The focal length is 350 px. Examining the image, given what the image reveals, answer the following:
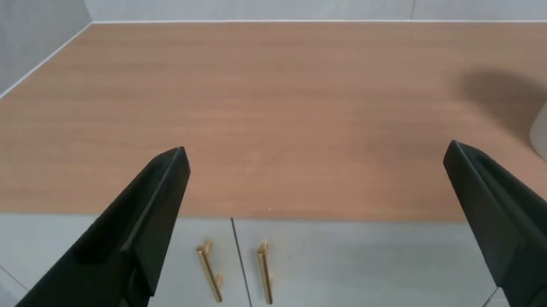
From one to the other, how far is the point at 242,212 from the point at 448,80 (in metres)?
0.479

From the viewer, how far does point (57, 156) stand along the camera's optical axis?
51.5cm

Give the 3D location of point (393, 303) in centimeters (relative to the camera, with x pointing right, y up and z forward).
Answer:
(21.6, -27.0, 60.0)

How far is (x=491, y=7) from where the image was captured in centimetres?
83.4

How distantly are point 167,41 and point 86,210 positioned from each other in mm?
500

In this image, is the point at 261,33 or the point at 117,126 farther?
the point at 261,33

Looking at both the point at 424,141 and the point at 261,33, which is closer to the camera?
the point at 424,141

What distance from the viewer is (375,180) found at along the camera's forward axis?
0.445 m

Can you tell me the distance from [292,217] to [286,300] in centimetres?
27.7

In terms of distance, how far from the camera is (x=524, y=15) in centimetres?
83.9

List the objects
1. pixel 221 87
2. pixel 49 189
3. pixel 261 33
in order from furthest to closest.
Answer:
pixel 261 33 → pixel 221 87 → pixel 49 189

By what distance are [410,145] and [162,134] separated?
370 millimetres

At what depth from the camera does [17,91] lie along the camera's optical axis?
669mm

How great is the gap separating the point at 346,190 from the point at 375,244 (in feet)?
0.310

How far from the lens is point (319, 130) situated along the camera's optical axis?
534 millimetres

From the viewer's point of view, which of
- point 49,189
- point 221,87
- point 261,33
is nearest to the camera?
point 49,189

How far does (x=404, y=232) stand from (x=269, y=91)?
33.6cm

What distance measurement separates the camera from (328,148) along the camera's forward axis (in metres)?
0.499

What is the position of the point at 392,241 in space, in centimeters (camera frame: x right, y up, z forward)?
(16.0, -11.9, 45.4)

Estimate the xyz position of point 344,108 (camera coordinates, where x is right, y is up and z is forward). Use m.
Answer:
(0.118, 0.073, 0.577)

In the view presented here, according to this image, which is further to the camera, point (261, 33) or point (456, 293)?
point (261, 33)

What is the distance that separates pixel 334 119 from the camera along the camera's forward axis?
1.815ft

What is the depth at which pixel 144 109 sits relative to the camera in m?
0.597
